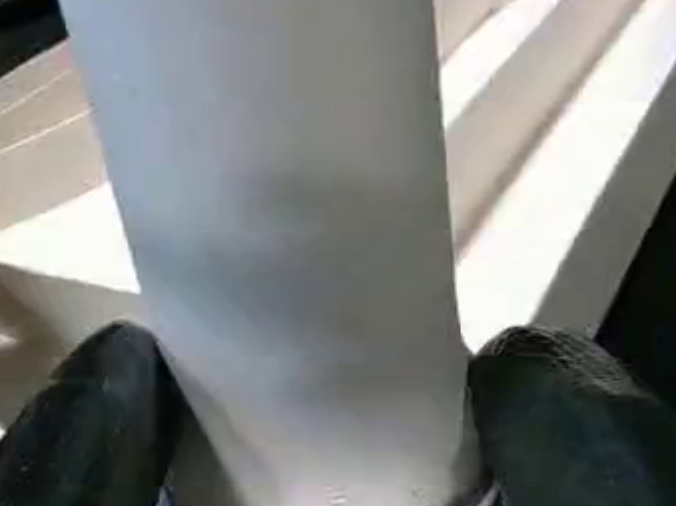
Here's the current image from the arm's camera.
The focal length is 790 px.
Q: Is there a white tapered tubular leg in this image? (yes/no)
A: yes
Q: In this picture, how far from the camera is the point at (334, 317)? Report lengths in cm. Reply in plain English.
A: Its depth is about 6.5 centimetres.
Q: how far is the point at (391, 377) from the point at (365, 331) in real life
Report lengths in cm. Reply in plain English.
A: It comes to 0.5 centimetres.
